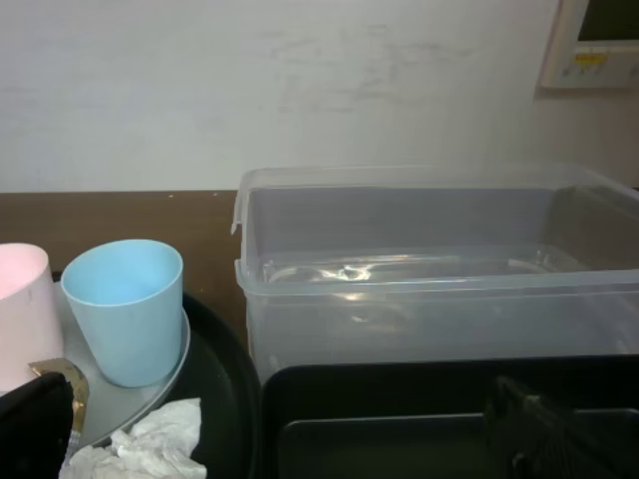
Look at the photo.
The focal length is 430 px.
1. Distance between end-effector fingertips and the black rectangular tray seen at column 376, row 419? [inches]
Something like 8.7 in.
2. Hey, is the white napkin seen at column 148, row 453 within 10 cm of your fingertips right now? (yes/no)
no
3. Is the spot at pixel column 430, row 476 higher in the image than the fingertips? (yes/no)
No.
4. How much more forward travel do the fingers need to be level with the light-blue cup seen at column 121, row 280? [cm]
20.5 cm along the approach axis.
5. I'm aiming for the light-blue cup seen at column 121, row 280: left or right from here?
Left, that's it.
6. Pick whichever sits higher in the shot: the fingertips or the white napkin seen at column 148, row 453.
In the shot, the fingertips appear higher than the white napkin seen at column 148, row 453.
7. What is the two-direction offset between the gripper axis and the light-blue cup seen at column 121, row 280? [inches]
You'd move 4.5 in left and 3.5 in down.
